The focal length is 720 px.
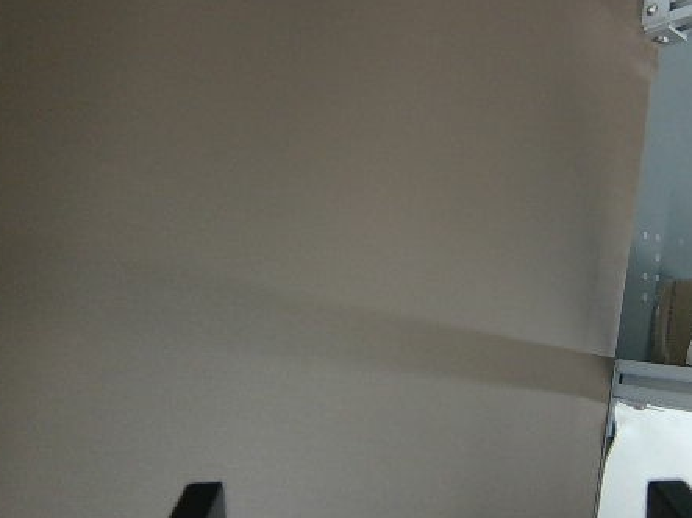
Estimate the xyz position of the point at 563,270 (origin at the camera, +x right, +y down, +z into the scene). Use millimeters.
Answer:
(148, 8, 487)

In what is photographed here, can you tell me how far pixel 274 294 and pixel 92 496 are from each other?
0.129m

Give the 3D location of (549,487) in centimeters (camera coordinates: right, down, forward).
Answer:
(13.7, 15.4, 48.6)

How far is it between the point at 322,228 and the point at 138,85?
0.121 metres

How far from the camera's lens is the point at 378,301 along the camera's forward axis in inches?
16.55

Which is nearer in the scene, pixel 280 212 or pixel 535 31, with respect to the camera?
pixel 280 212

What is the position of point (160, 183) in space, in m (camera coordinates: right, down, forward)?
(-0.091, -0.037, 0.359)

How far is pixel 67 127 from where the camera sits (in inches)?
13.33

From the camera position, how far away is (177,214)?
14.30 inches

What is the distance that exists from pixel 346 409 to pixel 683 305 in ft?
4.046

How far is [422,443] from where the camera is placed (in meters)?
0.436

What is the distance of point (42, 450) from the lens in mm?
338

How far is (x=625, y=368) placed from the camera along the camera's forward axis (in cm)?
50.7

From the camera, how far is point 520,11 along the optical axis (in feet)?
1.531

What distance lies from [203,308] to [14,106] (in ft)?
0.419

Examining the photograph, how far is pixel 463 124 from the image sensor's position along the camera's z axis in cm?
44.7

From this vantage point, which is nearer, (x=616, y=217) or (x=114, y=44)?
(x=114, y=44)

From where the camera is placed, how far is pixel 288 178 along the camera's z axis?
39.2 centimetres

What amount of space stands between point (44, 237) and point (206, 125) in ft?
0.311

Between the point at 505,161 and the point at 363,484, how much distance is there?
8.59 inches

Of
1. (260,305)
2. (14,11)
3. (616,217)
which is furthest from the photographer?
(616,217)

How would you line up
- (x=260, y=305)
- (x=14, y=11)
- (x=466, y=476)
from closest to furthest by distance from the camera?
1. (x=14, y=11)
2. (x=260, y=305)
3. (x=466, y=476)
